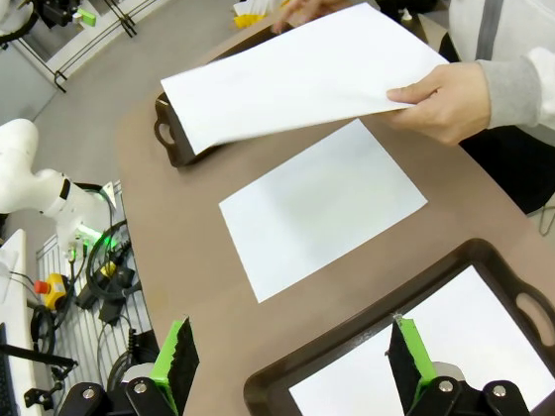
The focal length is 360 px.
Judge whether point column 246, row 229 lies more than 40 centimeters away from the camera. Yes.
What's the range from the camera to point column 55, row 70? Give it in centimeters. 347.4 centimeters.
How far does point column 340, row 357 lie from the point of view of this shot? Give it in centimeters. 44.0 centimeters.
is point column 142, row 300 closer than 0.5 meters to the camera No.
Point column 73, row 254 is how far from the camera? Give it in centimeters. 87.7 centimeters.
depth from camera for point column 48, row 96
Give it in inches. 139.3 inches.
